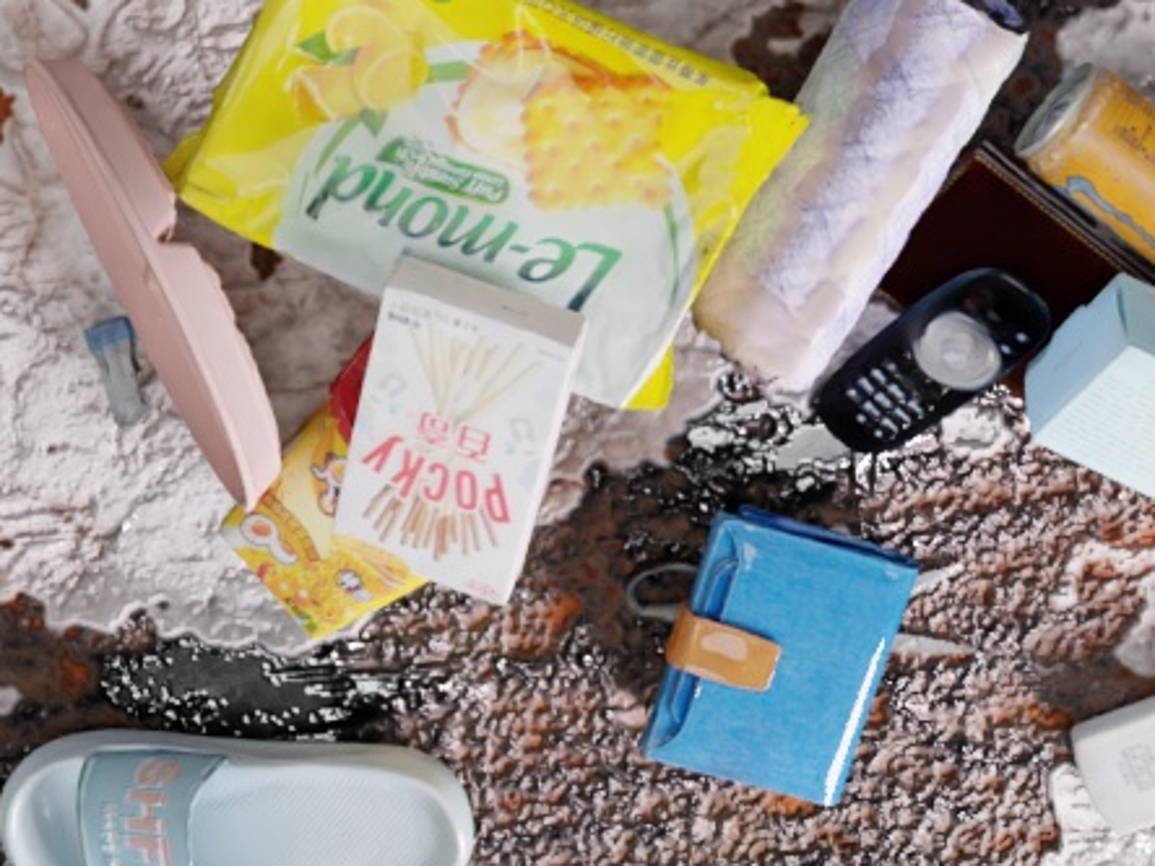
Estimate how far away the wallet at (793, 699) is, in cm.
116.2
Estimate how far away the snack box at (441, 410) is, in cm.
102.8
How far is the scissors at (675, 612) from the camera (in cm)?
118.6
